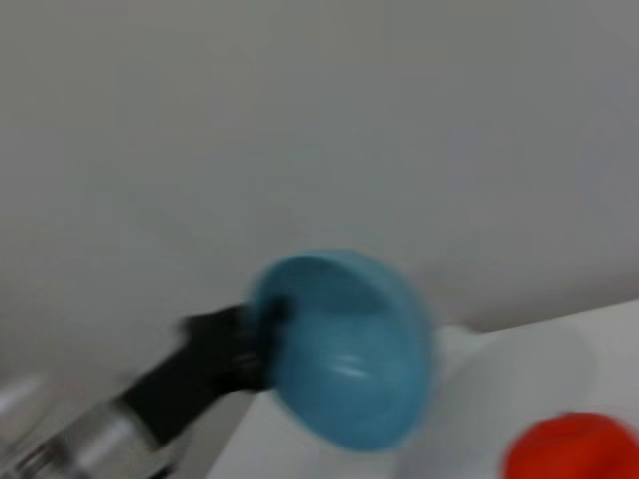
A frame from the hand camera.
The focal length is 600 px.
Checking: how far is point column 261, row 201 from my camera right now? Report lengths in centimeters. Roughly 58.1 cm.
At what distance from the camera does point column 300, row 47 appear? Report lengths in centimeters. It's roughly 43.2 cm from the lens.
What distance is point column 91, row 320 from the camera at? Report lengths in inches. About 36.1 in.
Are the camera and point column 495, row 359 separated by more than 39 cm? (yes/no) yes
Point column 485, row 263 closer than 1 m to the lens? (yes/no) yes
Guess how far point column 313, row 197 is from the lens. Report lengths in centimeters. Around 54.8 cm.
